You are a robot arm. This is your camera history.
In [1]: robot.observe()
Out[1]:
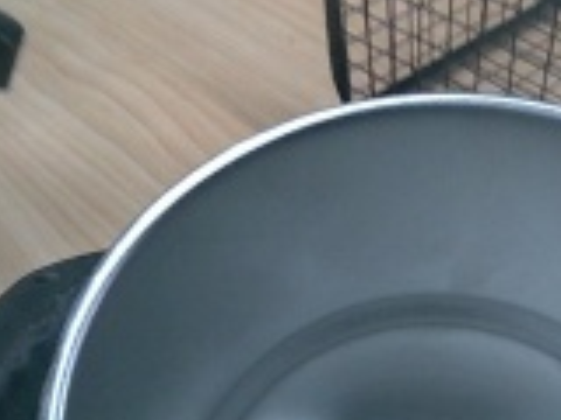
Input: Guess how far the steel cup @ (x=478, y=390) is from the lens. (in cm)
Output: I'd estimate 9.7cm.
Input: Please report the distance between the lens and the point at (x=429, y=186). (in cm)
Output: 8.9cm or so.
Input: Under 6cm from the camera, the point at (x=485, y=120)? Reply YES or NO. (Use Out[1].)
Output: NO
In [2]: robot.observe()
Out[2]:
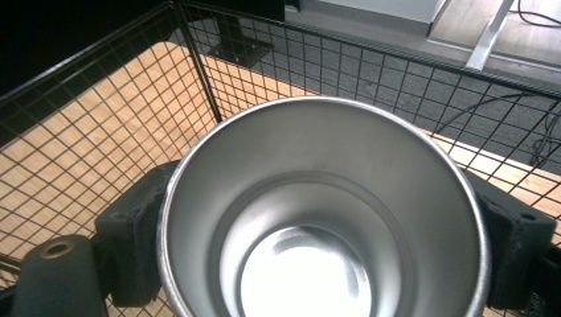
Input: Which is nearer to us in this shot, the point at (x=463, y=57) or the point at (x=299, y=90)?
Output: The point at (x=299, y=90) is the nearer one.
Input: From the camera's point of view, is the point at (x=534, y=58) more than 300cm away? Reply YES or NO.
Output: NO
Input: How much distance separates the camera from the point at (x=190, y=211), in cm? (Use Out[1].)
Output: Close to 8.1cm.
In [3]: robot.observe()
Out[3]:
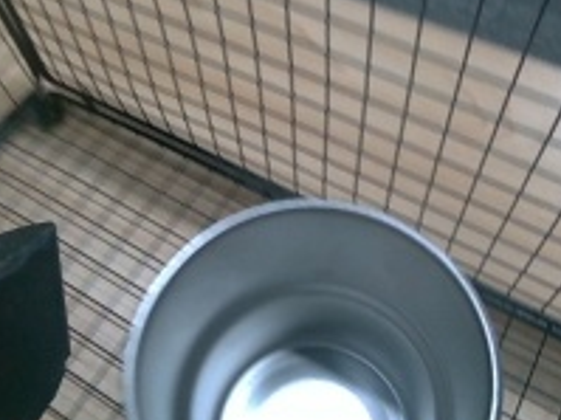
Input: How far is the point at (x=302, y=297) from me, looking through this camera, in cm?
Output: It's roughly 17.4cm from the lens.
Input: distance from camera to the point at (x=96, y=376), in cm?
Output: Approximately 22.2cm.
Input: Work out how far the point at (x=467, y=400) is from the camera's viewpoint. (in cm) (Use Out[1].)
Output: The camera is 9.8cm from the point at (x=467, y=400).
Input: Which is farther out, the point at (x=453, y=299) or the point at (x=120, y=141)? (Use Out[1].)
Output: The point at (x=120, y=141), it's more distant.
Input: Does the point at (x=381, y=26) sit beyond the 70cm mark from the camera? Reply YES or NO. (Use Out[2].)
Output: YES
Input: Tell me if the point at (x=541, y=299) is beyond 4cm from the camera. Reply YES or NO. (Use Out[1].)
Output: YES
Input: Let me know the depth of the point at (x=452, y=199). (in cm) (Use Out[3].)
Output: Approximately 25.5cm.
